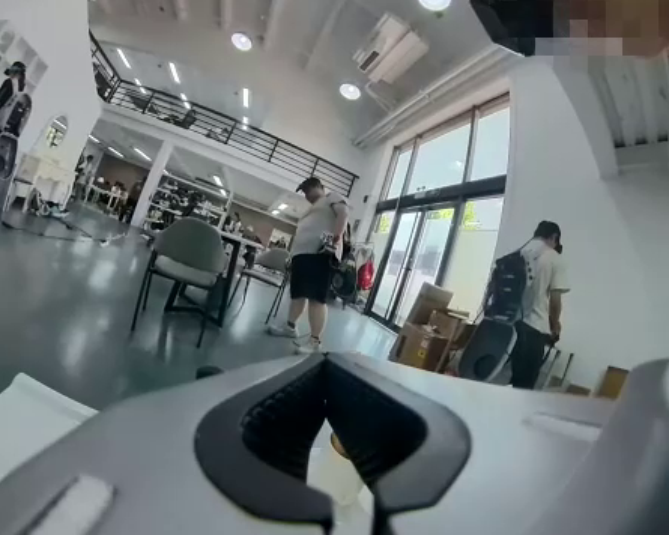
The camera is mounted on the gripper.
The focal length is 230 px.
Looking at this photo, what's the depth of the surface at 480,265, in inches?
That's 118.1 inches.
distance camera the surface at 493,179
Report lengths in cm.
About 294.1 centimeters.
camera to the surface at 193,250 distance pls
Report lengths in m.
Looks like 1.158 meters.
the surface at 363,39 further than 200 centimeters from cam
Yes
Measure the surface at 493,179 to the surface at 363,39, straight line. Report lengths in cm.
It's about 449.7 centimeters.
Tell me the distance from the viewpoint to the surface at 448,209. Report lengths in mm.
It's about 3789 millimeters away.
